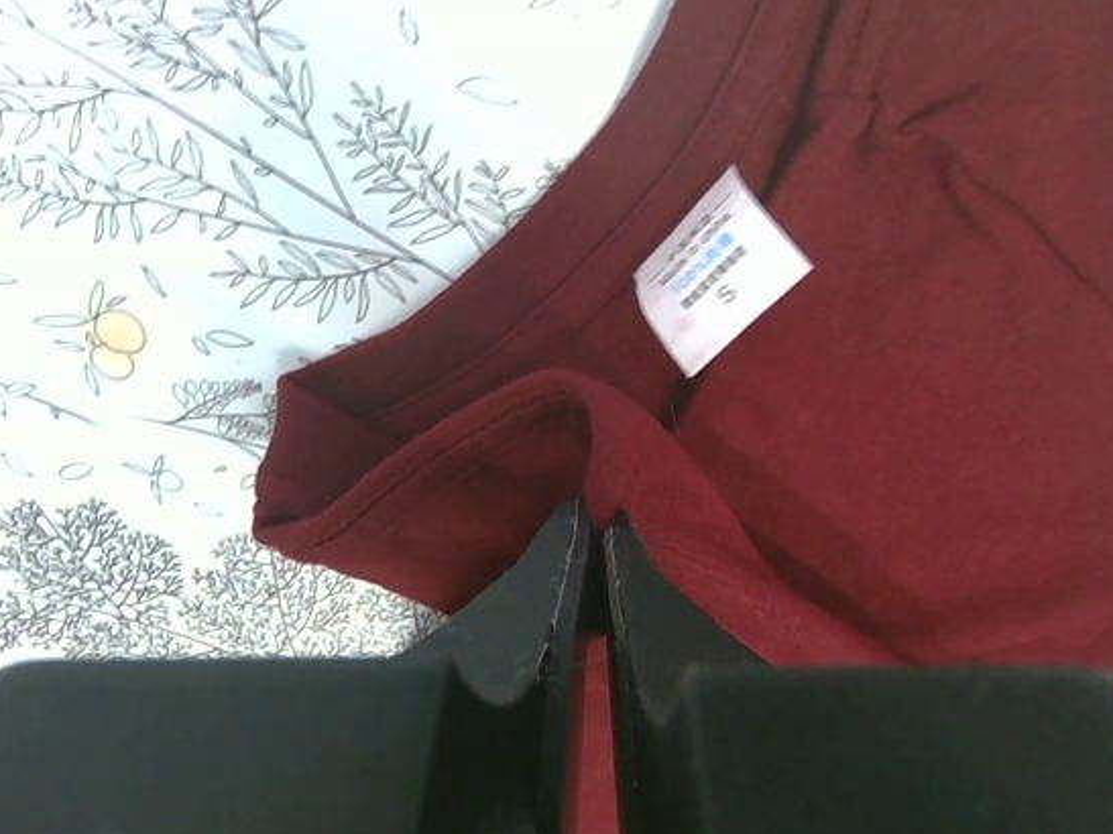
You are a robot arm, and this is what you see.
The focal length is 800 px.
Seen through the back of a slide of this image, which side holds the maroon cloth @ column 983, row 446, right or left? left
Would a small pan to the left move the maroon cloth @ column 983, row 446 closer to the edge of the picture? yes
